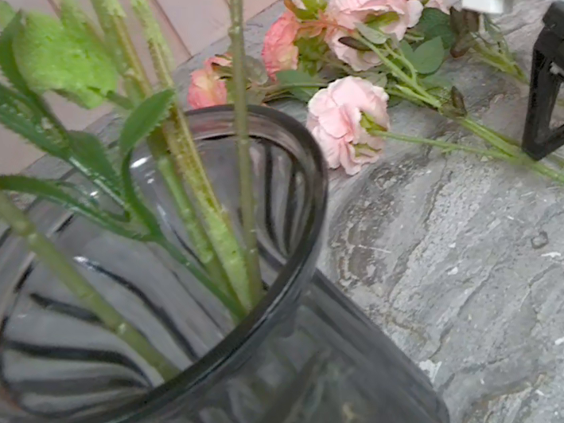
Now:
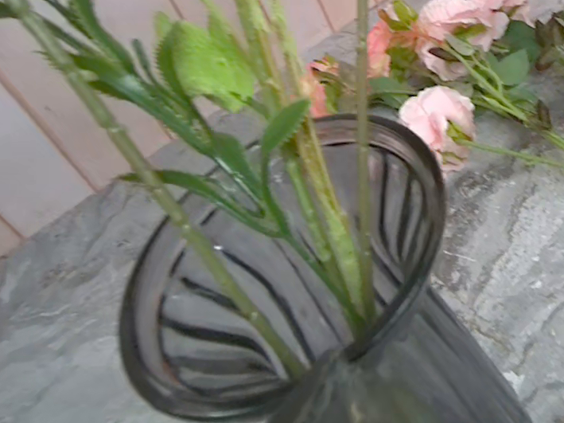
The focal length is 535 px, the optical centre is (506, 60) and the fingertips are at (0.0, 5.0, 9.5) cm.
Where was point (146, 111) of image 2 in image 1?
out of view
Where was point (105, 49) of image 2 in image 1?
out of view
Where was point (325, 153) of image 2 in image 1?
[201, 148]
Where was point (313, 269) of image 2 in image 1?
[192, 272]
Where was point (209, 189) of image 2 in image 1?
[63, 194]
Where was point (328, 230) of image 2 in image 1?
[207, 229]
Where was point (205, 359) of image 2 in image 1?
[59, 380]
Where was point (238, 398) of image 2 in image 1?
[86, 418]
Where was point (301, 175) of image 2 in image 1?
[174, 173]
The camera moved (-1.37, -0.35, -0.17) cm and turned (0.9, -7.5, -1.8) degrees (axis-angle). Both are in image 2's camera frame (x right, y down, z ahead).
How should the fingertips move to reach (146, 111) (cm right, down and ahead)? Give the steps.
Same point in image 1: out of view, so can't triangulate
Depth ≈ 17.0 cm
Right of the camera = (x − centre x) × depth ÷ focal length = (146 − 506) × 17.0 ÷ 535 = -11.4 cm
Down from the camera = (y − centre y) × depth ÷ focal length = (111 − 60) × 17.0 ÷ 535 = 1.6 cm
From the fingertips = (right, down, depth) − fingertips = (-11.4, 1.6, 17.0) − (0.0, 5.0, 9.5) = (-11.4, -3.4, 7.5) cm
Would the fingertips close on that exact spot? no
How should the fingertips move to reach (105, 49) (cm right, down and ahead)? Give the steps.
Same point in image 1: out of view, so can't triangulate
Depth ≈ 16.7 cm
Right of the camera = (x − centre x) × depth ÷ focal length = (105 − 506) × 16.7 ÷ 535 = -12.5 cm
Down from the camera = (y − centre y) × depth ÷ focal length = (49 − 60) × 16.7 ÷ 535 = -0.3 cm
From the fingertips = (right, down, depth) − fingertips = (-12.5, -0.3, 16.7) − (0.0, 5.0, 9.5) = (-12.5, -5.3, 7.2) cm
Would the fingertips close on that exact spot? no
